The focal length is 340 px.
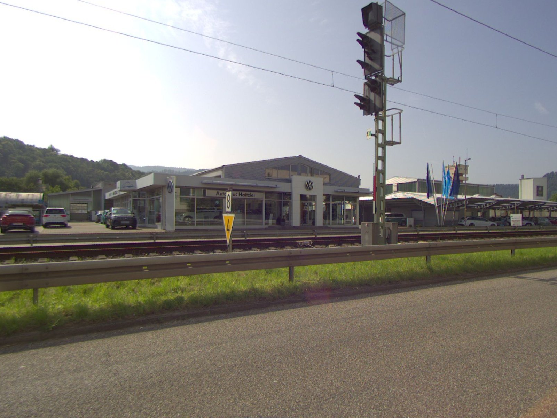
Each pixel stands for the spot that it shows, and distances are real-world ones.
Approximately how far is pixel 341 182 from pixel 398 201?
18027mm

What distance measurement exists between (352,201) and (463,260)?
28.9 m

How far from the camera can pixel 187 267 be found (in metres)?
5.29

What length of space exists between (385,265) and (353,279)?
141 centimetres

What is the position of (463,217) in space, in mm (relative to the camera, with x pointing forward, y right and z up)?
(41685, 22105, -986)

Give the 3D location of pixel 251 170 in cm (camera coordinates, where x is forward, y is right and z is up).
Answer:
(3043, -243, 329)

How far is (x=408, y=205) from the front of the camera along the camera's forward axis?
50.7 m

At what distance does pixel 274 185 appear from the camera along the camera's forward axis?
1201 inches

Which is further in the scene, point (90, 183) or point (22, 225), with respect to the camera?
point (90, 183)

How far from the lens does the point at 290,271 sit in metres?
6.44

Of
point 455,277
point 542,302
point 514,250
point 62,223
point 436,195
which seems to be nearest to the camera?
point 542,302

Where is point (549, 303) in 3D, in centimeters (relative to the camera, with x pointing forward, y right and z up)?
(584, 453, -152)

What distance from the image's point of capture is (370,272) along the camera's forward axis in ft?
23.4

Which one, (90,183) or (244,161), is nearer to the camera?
(244,161)

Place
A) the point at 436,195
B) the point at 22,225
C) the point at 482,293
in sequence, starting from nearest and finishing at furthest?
the point at 482,293, the point at 22,225, the point at 436,195

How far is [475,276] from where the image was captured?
311 inches

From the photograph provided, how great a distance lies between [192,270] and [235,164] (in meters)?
24.8

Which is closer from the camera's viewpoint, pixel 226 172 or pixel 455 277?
pixel 455 277

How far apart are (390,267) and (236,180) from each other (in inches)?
821

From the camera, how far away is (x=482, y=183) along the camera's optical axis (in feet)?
244

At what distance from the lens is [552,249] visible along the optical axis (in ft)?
37.8

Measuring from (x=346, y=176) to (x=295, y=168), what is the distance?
660cm

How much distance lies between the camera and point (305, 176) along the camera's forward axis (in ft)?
105
